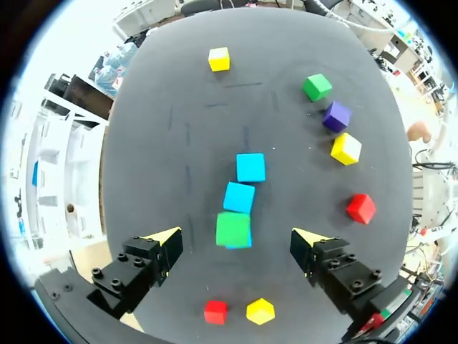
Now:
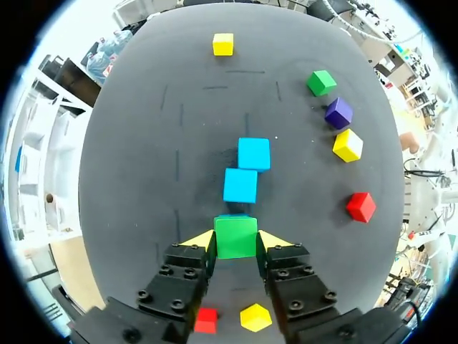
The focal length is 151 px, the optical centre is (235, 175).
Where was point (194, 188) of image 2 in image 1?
[202, 198]
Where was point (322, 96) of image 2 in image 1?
[319, 100]
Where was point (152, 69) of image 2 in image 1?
[156, 88]
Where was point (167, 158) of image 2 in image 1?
[178, 173]
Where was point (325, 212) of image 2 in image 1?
[324, 215]
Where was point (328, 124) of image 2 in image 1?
[326, 128]
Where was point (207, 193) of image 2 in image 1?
[214, 202]
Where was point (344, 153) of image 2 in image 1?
[342, 157]
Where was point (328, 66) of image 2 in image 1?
[326, 66]
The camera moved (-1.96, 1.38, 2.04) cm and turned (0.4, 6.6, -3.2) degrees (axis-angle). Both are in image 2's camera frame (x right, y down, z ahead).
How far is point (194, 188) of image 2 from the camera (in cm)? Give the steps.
In image 1: (202, 198)
Lens distortion: small
Corrected for the turn = (202, 198) rotated by (-0.4, -6.6, 3.2) degrees = (182, 197)
Shift in x = 182 - 194 = -12 px
Pixels from centre = 182 - 235 = -53 px
Depth = (focal length * move right - pixels from centre * move ahead) / shift = (151 * (-1.96) - (-53) * 2.04) / (-12) = (-295.96 - (-108.12)) / (-12) = -187.84 / (-12) = 15.7 cm
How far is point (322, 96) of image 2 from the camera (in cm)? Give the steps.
In image 1: (319, 100)
Lens distortion: too large to triangulate
Depth ~ 18.4 cm
